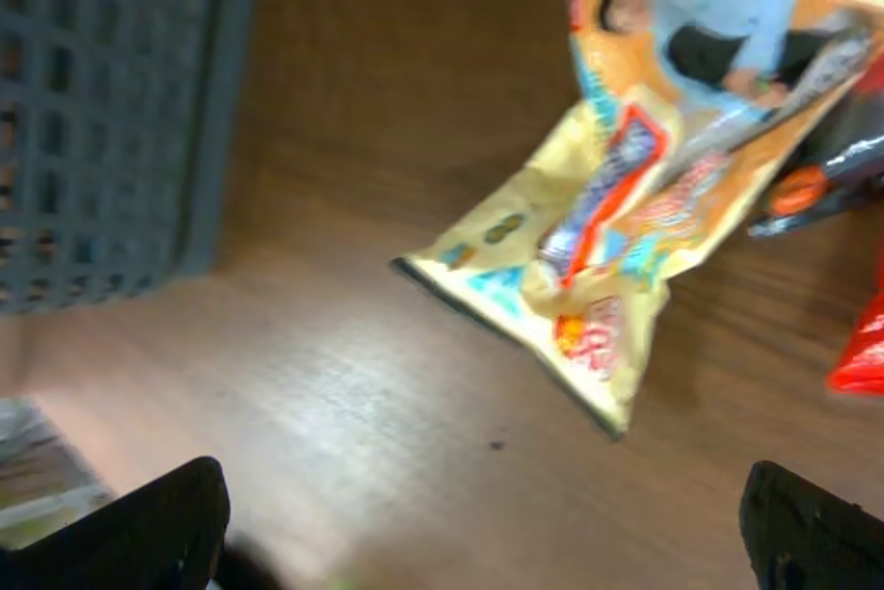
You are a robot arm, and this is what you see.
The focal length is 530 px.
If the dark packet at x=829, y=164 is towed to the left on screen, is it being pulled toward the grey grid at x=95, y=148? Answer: yes
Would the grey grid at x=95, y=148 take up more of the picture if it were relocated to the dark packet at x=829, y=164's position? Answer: yes
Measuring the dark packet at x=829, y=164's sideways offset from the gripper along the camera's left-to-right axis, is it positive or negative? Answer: positive
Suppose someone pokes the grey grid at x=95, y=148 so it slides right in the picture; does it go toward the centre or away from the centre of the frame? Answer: toward the centre
